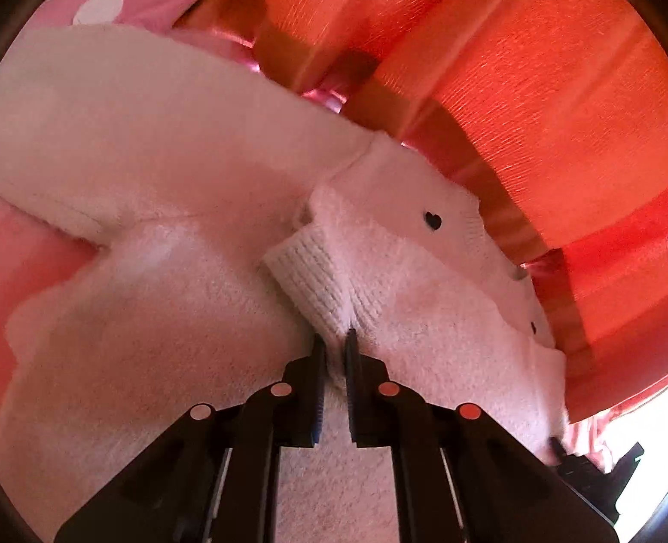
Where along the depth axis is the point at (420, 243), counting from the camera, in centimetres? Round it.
Approximately 21cm
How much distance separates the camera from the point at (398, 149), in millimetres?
Approximately 246mm
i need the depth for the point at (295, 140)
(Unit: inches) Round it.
Approximately 7in
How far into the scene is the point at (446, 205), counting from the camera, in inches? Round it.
Approximately 10in
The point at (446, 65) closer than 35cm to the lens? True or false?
True
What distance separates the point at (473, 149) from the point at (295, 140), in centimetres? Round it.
Approximately 19cm
